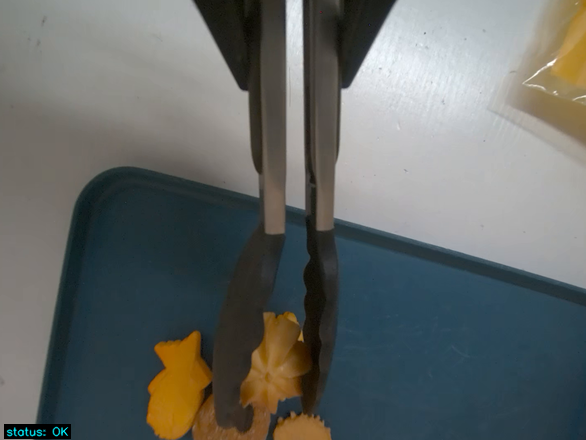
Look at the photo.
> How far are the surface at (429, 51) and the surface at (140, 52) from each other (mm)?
About 186 millimetres.
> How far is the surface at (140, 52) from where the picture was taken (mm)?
It's 184 millimetres away.
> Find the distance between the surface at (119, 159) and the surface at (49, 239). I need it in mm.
Around 70 millimetres, point to point.
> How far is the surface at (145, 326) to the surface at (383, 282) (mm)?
~165 millimetres
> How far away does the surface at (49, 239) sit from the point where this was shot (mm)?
Roughly 192 millimetres.
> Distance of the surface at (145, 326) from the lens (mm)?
191 millimetres.
